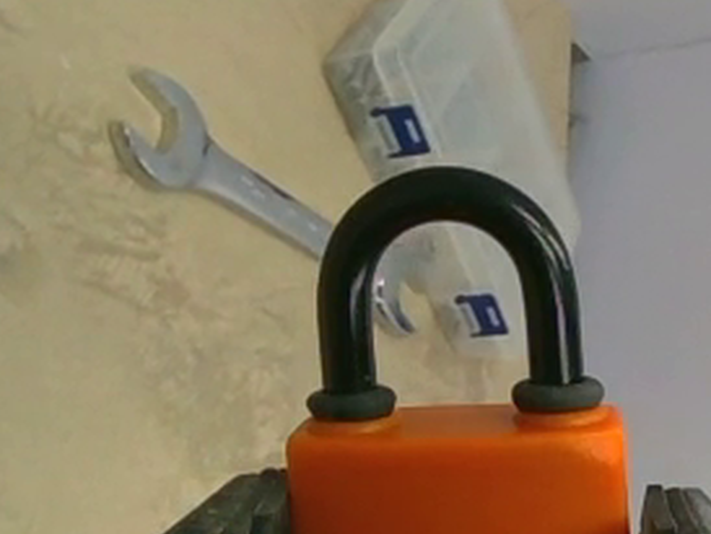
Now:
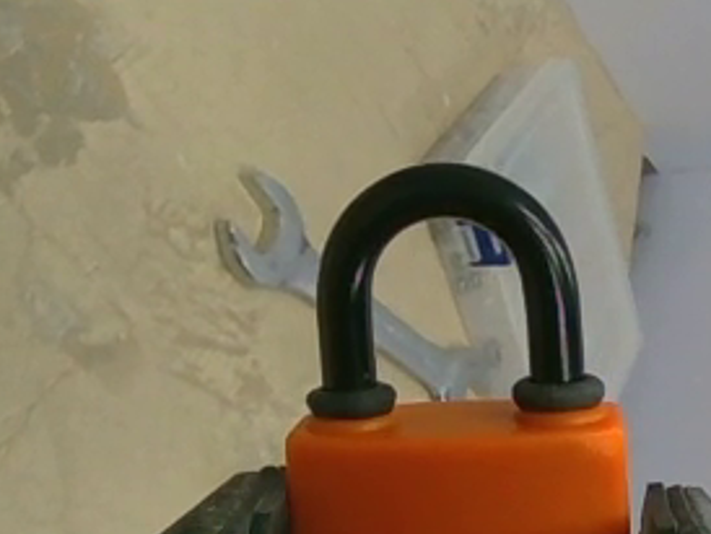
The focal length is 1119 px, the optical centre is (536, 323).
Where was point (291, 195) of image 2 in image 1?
[189, 94]
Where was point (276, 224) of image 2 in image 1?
[175, 124]
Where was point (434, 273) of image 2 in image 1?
[354, 169]
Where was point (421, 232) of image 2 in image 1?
[341, 132]
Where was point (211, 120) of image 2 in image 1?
[92, 19]
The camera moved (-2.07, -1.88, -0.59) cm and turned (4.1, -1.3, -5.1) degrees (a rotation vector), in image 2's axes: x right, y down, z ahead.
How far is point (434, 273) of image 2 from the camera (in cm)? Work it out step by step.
In image 1: (354, 169)
Lens distortion: small
Without the rotation = (354, 169) rotated by (-4.1, 1.3, 5.1) degrees = (392, 236)
Parallax in x = 392 - 434 = -42 px
Pixels from centre = 392 - 536 = -144 px
Depth = (focal length * move right - pixels from centre * move ahead) / parallax = (1119 * (-2.07) - (-144) * (-0.59)) / (-42) = (-2316.33 - 84.96) / (-42) = -2401.29 / (-42) = 57.2 cm
